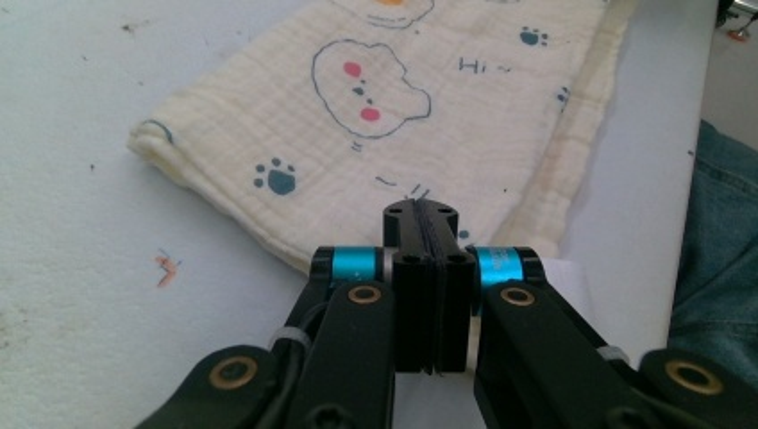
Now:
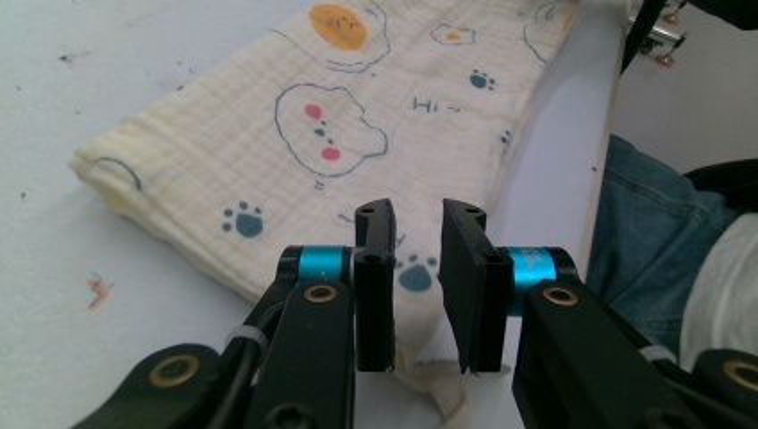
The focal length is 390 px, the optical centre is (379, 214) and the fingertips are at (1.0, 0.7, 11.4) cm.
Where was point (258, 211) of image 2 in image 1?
[291, 169]
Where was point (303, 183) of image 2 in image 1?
[339, 143]
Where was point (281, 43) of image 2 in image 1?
[318, 2]
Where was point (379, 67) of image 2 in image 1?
[423, 24]
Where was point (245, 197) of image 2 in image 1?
[279, 154]
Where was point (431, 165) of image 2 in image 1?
[478, 129]
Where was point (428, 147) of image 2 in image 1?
[475, 110]
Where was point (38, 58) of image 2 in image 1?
[102, 27]
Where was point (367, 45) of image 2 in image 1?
[410, 1]
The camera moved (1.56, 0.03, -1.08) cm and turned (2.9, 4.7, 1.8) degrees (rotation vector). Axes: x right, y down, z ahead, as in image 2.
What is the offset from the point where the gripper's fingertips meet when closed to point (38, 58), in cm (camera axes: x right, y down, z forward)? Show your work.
Match in image 1: (102, 27)
Lens distortion: small
Corrected for the turn = (102, 27) rotated by (-2.9, -4.7, -1.8) degrees = (52, 49)
Parallax in x = 52 - 38 = 14 px
Pixels from centre = 52 - 379 = -327 px
Depth = (focal length * move right - pixels from centre * move ahead) / parallax = (390 * 1.56 - (-327) * (-1.08)) / 14 = (608.4 - 353.16) / 14 = 255.24 / 14 = 18.2 cm
Right of the camera ≈ -16.1 cm
Down from the camera ≈ -7.4 cm
From the fingertips = (right, down, depth) - fingertips = (-16.1, -7.4, 18.2) - (1.0, 0.7, 11.4) = (-17.1, -8.1, 6.8) cm
Between the fingers? no
